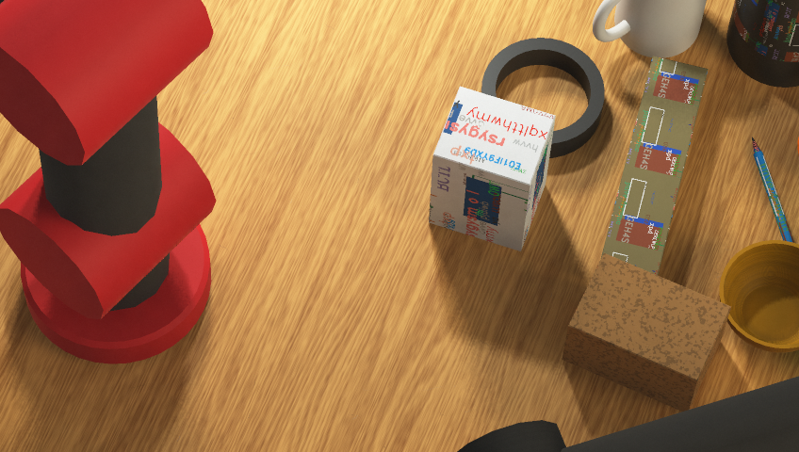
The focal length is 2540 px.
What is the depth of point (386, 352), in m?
1.94
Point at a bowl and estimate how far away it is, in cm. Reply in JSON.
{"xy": [764, 295], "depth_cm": 196.4}
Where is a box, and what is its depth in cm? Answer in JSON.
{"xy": [655, 164], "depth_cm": 197.9}
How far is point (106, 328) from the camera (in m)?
1.91
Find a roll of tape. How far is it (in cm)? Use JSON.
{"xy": [562, 61], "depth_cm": 204.8}
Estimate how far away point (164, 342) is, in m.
1.92
